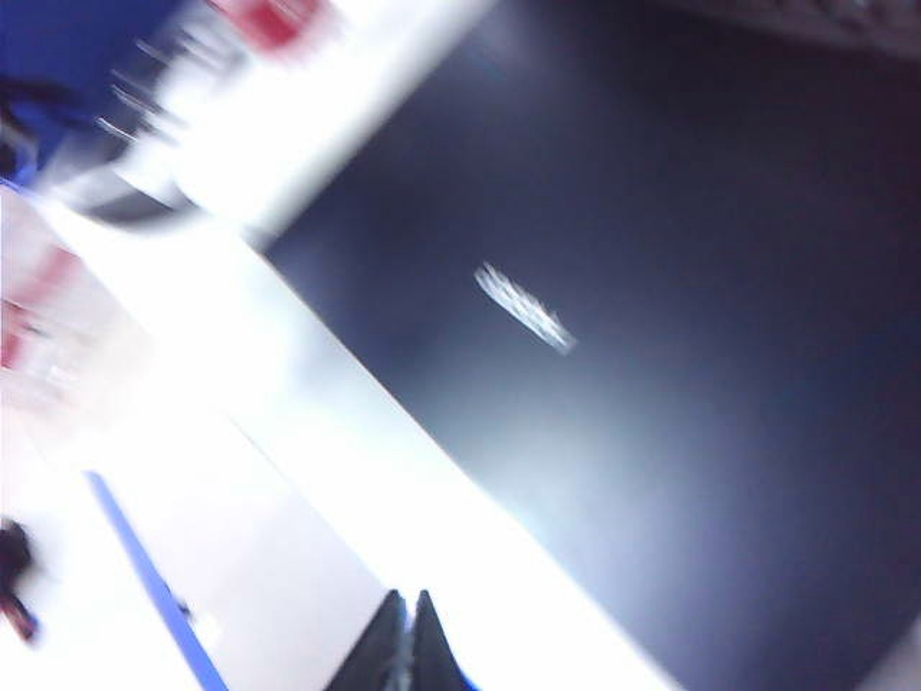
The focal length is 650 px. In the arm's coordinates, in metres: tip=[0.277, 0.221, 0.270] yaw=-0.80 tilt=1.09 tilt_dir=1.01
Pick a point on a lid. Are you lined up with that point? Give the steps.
Lid: at (677, 331)
Going straight down, the gripper lands at: (645, 656)
Error right in the image ≈ 0.027 m
Error up in the image ≈ 0.114 m
Image right, in the arm's axes = (cos(yaw), sin(yaw)) = (cos(-0.80), sin(-0.80)) = (0.697, -0.717)
Image up, in the arm's axes = (-sin(yaw), cos(yaw)) = (0.717, 0.697)
Move = error right · image right + error up · image up = 0.027 · (0.697, -0.717) + 0.114 · (0.717, 0.697) = (0.101, 0.060) m
New position = tip + move = (0.277, 0.221) + (0.101, 0.060) = (0.378, 0.281) m
Length of the move = √(0.101² + 0.060²) = 0.117 m
Lined up (within 0.02 m)? 0.117 ≥ 0.02, so no
